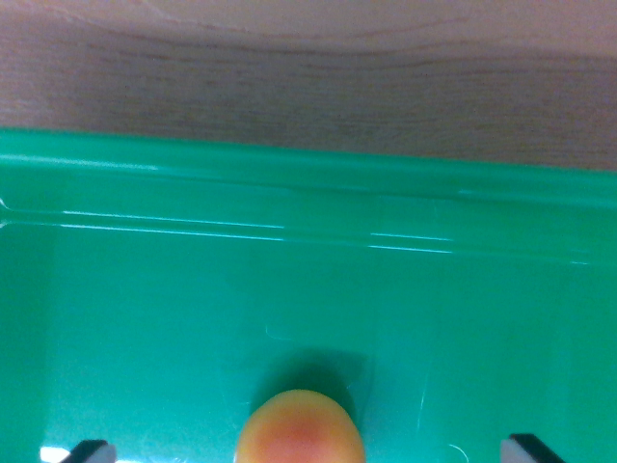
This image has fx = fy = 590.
[request] Does the photo show a green tray?
[reply] yes
[request] what is distance of pixel (481, 48) to the camera
Roughly is fine. Say it as you would aloud.
[reply] twelve inches
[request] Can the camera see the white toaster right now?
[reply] no
[request] What's farther from the viewpoint: pixel (564, 80) or the orange fruit?
[reply] pixel (564, 80)
[request] Find the wooden worktop and give the pixel.
[reply] (308, 87)
